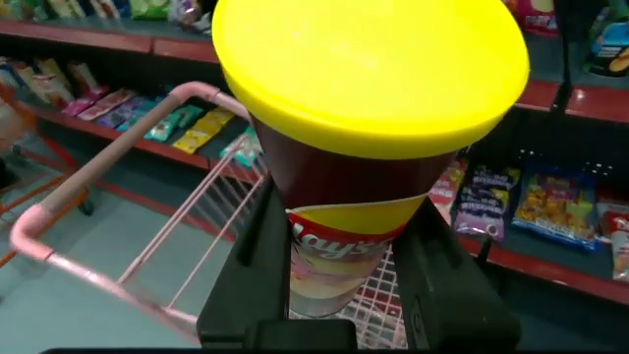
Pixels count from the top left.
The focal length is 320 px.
Question: For my depth test, please say which of the surface at (475, 214) and the surface at (197, 77) is the farther object.
Answer: the surface at (197, 77)

Question: Which object lies further away from the lens, the surface at (114, 256) or the surface at (173, 142)?
Answer: the surface at (114, 256)

Question: What depth does the camera see the surface at (82, 224) at?
Answer: about 1.60 m

Question: Say the depth of the surface at (546, 106).
Answer: about 0.46 m

Question: Estimate the camera's range to the surface at (175, 65).
Answer: about 1.21 m

Question: Q: distance between the surface at (475, 214) and the surface at (173, 142)?
Answer: about 1.01 m

Question: So how far is the surface at (197, 77) from the surface at (114, 256)?
Answer: about 0.92 m

